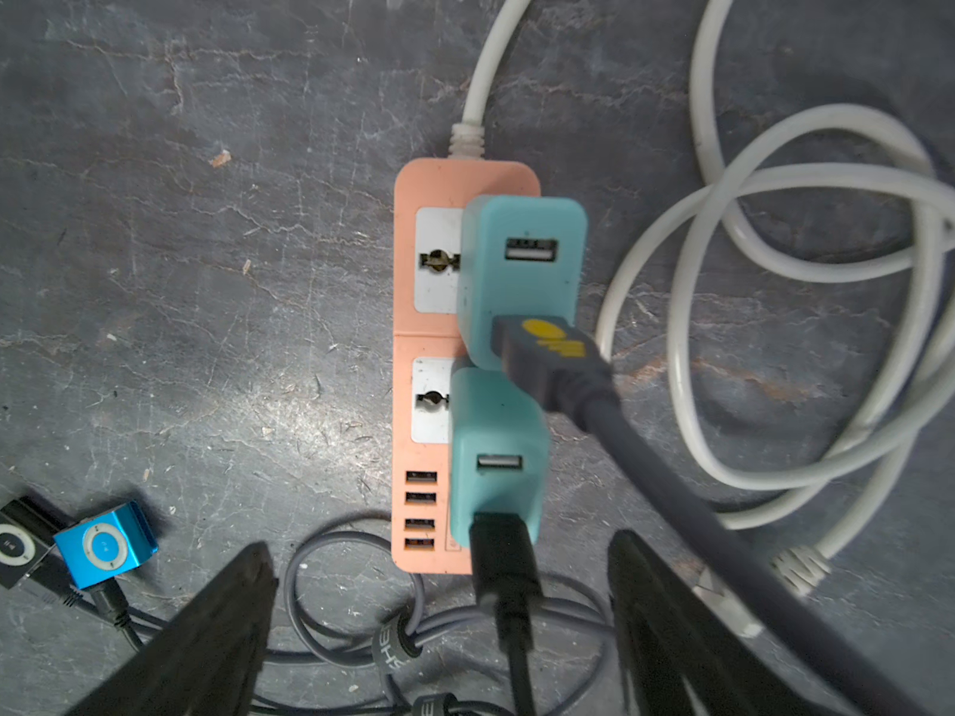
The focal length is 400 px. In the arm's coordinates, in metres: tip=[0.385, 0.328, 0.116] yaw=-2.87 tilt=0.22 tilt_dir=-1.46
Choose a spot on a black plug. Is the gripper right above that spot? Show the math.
Black plug: pixel (508, 588)
Where the gripper would land: (429, 441)
Gap right in the image ≈ 0.016 m
Gap up in the image ≈ -0.001 m
Image right, in the arm's axes = (cos(yaw), sin(yaw)) = (cos(-2.87), sin(-2.87)) = (-0.963, -0.268)
Image up, in the arm's axes = (-sin(yaw), cos(yaw)) = (0.268, -0.963)
Move = gap right × image right + gap up × image up = 0.016 × (-0.963, -0.268) + (-0.001) × (0.268, -0.963) = (-0.016, -0.003) m
Goal = tip + move = (0.385, 0.328) + (-0.016, -0.003) = (0.369, 0.325) m
Distance to move = √((-0.016)² + (-0.003)²) = 0.016 m
Lined up (within 0.02 m)? 0.016 < 0.02, so yes
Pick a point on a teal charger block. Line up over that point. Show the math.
Teal charger block: pixel (499, 434)
Where the gripper would land: (429, 441)
Gap right in the image ≈ 0.018 m
Gap up in the image ≈ 0.026 m
Image right, in the arm's axes = (cos(yaw), sin(yaw)) = (cos(-2.87), sin(-2.87)) = (-0.963, -0.268)
Image up, in the arm's axes = (-sin(yaw), cos(yaw)) = (0.268, -0.963)
Move = gap right × image right + gap up × image up = 0.018 × (-0.963, -0.268) + 0.026 × (0.268, -0.963) = (-0.010, -0.030) m
Goal = tip + move = (0.385, 0.328) + (-0.010, -0.030) = (0.375, 0.298) m
Distance to move = √((-0.010)² + (-0.030)²) = 0.032 m
Already lined up (within 0.02 m)? 0.032 ≥ 0.02, so no
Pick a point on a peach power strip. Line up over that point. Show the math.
Peach power strip: pixel (436, 185)
Where the gripper would land: (429, 441)
Gap right in the image ≈ 0.002 m
Gap up in the image ≈ 0.089 m
Image right, in the arm's axes = (cos(yaw), sin(yaw)) = (cos(-2.87), sin(-2.87)) = (-0.963, -0.268)
Image up, in the arm's axes = (-sin(yaw), cos(yaw)) = (0.268, -0.963)
Move = gap right × image right + gap up × image up = 0.002 × (-0.963, -0.268) + 0.089 × (0.268, -0.963) = (0.022, -0.086) m
Goal = tip + move = (0.385, 0.328) + (0.022, -0.086) = (0.407, 0.242) m
Distance to move = √(0.022² + (-0.086)²) = 0.089 m
Already lined up (within 0.02 m)? 0.089 ≥ 0.02, so no
